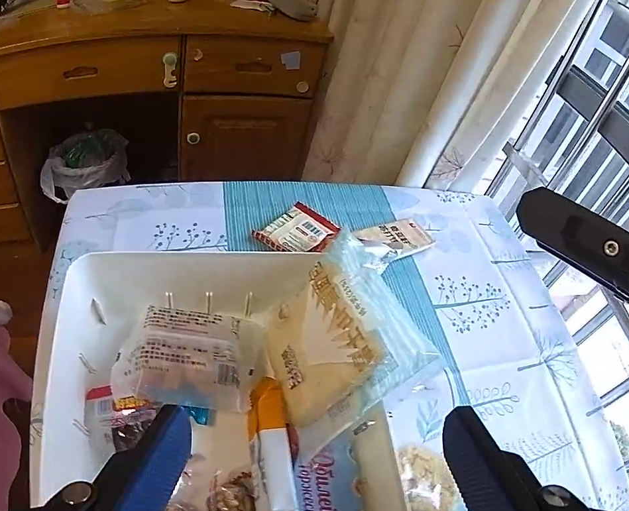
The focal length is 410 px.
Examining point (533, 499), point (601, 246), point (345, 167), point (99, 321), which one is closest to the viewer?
point (533, 499)

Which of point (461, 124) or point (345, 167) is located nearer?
point (461, 124)

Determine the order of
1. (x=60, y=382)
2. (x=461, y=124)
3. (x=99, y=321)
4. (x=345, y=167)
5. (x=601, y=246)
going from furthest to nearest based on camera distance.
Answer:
1. (x=345, y=167)
2. (x=461, y=124)
3. (x=99, y=321)
4. (x=60, y=382)
5. (x=601, y=246)

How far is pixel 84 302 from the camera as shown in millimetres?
321

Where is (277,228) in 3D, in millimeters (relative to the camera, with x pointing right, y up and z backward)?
(-43, 32, -480)

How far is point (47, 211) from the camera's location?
115.7cm

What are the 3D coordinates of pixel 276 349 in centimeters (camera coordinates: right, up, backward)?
(-3.3, -8.1, -34.4)

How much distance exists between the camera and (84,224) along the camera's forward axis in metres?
0.442

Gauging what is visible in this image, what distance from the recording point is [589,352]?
21.55 inches

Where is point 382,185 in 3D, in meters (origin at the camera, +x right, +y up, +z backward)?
(0.112, 0.119, -0.671)

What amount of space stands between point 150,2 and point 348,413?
113.4 centimetres

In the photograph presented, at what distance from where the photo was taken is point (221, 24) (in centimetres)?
82.1

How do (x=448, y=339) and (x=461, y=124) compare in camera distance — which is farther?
(x=461, y=124)

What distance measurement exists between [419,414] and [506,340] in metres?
0.172

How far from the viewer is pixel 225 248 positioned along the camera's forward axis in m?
0.462

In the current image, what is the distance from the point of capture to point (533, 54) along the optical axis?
1.375 ft

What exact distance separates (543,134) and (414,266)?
1.377ft

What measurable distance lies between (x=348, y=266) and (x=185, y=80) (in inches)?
30.85

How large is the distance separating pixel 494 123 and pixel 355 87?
1.250 feet

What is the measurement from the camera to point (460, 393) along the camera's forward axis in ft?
1.315

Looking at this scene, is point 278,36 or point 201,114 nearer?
point 278,36

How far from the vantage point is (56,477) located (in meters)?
0.205

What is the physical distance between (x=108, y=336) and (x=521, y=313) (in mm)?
504
